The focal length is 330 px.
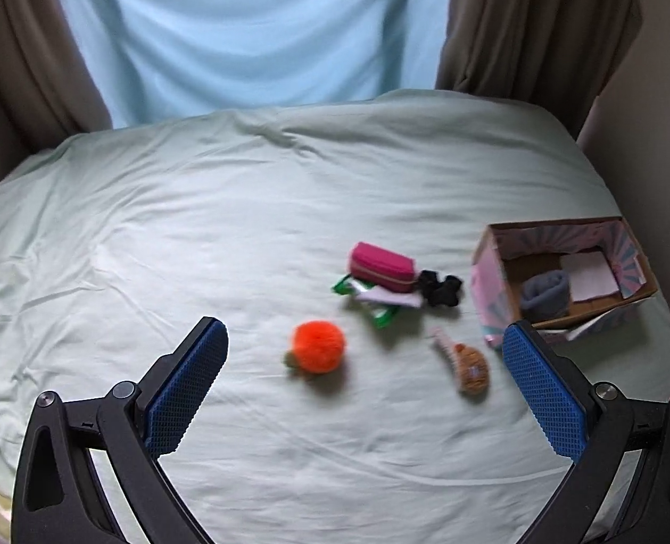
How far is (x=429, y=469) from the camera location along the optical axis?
37.8cm

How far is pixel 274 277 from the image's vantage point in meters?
0.540

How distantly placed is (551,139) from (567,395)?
85.3 centimetres

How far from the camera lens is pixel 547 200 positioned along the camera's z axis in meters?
0.583

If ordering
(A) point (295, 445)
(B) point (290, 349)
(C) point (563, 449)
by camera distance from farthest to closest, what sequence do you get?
(B) point (290, 349)
(A) point (295, 445)
(C) point (563, 449)

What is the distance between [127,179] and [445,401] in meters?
0.822

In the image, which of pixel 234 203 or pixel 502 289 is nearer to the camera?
pixel 502 289

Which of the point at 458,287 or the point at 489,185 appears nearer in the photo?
the point at 458,287

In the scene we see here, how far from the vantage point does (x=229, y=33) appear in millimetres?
754

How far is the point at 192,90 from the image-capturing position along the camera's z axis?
0.905 metres

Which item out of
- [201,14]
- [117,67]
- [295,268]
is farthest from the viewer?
[117,67]

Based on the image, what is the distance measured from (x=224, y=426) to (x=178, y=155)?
2.029 feet

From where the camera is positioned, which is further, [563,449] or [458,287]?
[458,287]

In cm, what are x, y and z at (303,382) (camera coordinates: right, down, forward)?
(-4.7, 16.0, 45.3)

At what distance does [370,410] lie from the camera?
42.9cm

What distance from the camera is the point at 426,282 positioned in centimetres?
48.5

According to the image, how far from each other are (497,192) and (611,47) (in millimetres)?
638

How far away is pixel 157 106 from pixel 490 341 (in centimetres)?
120.9

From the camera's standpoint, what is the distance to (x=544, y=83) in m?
0.738

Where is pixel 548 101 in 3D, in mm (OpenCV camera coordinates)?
(680, -534, 780)

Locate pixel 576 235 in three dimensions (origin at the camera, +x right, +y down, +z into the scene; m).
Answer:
(0.424, -0.052, 0.463)

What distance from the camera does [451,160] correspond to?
25.46 inches

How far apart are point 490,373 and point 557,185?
46.8 cm
